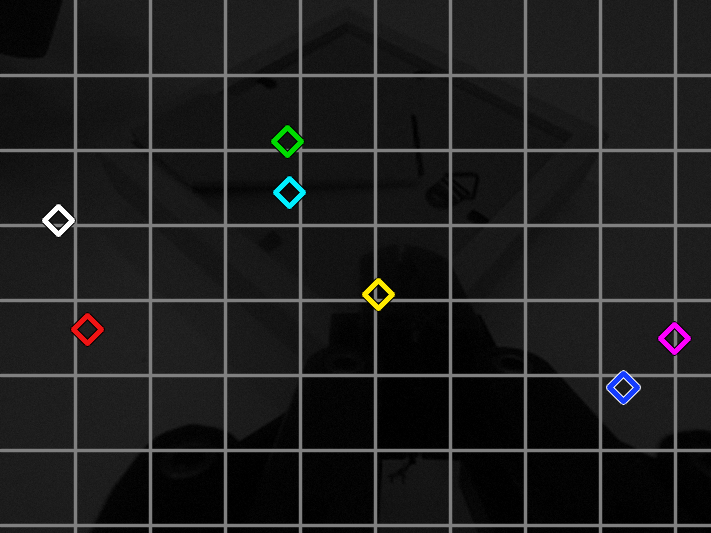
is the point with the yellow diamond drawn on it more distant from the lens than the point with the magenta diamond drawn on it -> No.
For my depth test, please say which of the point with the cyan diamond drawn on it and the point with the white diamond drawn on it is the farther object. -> The point with the white diamond drawn on it.
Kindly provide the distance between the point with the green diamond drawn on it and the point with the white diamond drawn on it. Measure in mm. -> 91 millimetres.
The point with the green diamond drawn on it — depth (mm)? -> 152 millimetres.
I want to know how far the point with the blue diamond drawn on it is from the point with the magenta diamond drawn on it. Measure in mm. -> 27 millimetres.
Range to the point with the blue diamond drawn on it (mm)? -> 140 millimetres.
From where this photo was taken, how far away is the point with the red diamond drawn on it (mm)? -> 148 millimetres.
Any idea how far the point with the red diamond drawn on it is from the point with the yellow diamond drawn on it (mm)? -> 110 millimetres.
